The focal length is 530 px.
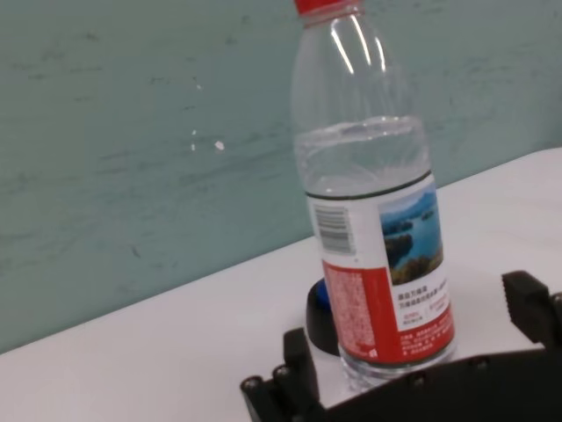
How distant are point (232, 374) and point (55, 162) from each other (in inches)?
9.77

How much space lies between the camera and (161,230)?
51.5 cm

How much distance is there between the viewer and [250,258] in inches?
22.20

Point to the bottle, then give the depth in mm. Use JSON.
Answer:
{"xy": [378, 221], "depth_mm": 243}

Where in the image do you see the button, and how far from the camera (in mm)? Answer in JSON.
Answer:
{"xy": [318, 308], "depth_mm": 364}

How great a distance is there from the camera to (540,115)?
0.712m

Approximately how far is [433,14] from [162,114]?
1.089 ft

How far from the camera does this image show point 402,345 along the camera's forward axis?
0.857 ft

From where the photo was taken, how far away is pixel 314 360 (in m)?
0.354

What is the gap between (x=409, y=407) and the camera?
140 mm

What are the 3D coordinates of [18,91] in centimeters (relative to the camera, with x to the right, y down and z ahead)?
(-22.1, -10.6, 43.9)

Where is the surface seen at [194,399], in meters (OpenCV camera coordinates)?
(-0.060, 0.115, 0.342)

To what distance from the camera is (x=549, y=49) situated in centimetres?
69.4

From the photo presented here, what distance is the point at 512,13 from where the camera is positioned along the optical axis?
655mm

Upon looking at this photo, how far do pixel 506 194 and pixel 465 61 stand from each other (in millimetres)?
172

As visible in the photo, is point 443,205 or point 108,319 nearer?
point 108,319

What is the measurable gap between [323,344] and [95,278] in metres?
0.250

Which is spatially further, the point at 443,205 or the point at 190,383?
the point at 443,205
